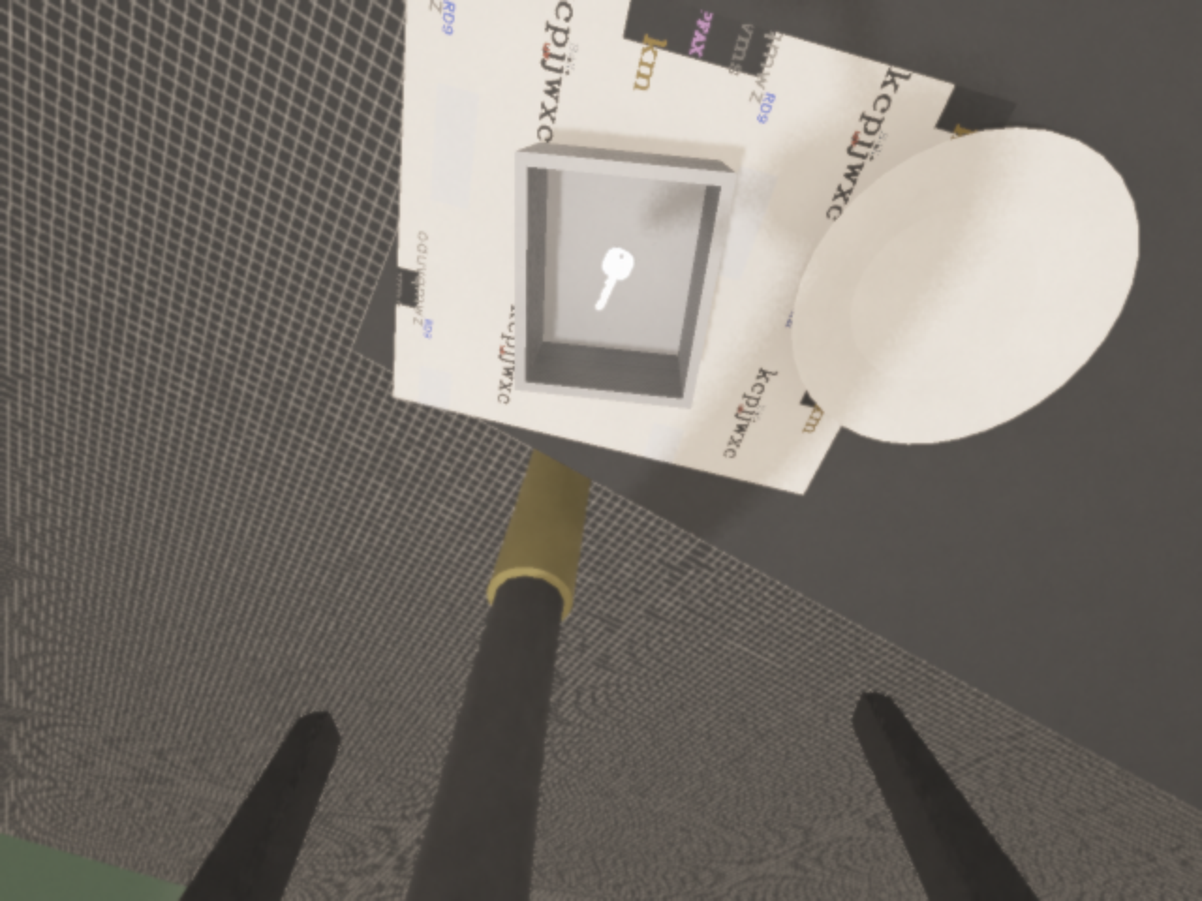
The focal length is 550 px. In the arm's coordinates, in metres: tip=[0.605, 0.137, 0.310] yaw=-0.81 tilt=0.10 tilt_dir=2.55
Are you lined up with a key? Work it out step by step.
Key: pixel (615, 271)
Going straight down, the gripper lands at: (634, 261)
Error right in the image ≈ -0.015 m
Error up in the image ≈ -0.005 m
Image right, in the arm's axes = (cos(yaw), sin(yaw)) = (cos(-0.81), sin(-0.81)) = (0.689, -0.724)
Image up, in the arm's axes = (-sin(yaw), cos(yaw)) = (0.724, 0.689)
Move = error right × image right + error up × image up = -0.015 × (0.689, -0.724) + (-0.005) × (0.724, 0.689) = (-0.014, 0.007) m
New position = tip + move = (0.605, 0.137) + (-0.014, 0.007) = (0.591, 0.144) m
Length of the move = √((-0.014)² + 0.007²) = 0.016 m
Lined up (within 0.02 m)? 0.016 < 0.02, so yes
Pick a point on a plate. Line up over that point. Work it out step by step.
Plate: pixel (964, 286)
Going straight down, the gripper lands at: (634, 261)
Error right in the image ≈ 0.235 m
Error up in the image ≈ -0.016 m
Image right, in the arm's axes = (cos(yaw), sin(yaw)) = (cos(-0.81), sin(-0.81)) = (0.689, -0.724)
Image up, in the arm's axes = (-sin(yaw), cos(yaw)) = (0.724, 0.689)
Move = error right × image right + error up × image up = 0.235 × (0.689, -0.724) + (-0.016) × (0.724, 0.689) = (0.150, -0.181) m
New position = tip + move = (0.605, 0.137) + (0.150, -0.181) = (0.755, -0.044) m
Length of the move = √(0.150² + (-0.181)²) = 0.235 m
Lined up before moving (within 0.02 m)? 0.235 ≥ 0.02, so no
